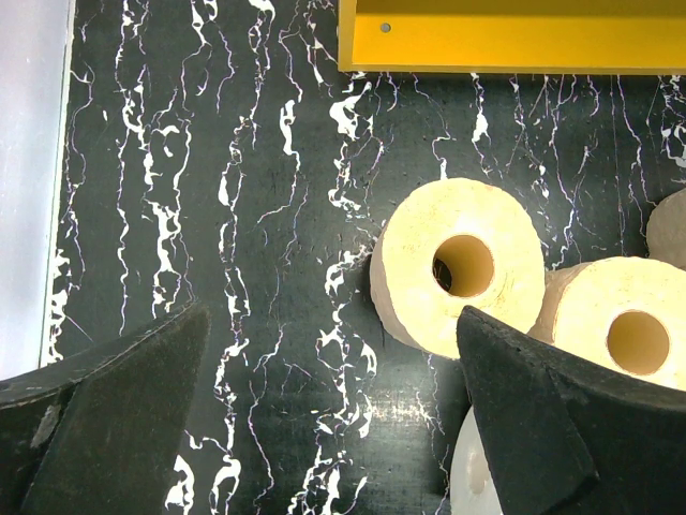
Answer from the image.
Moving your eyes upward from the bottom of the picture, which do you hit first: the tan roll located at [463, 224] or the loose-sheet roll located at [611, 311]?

The loose-sheet roll

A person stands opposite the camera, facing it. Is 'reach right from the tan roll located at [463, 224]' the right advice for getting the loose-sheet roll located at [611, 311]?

No

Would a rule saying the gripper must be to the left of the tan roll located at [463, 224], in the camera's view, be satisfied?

Yes

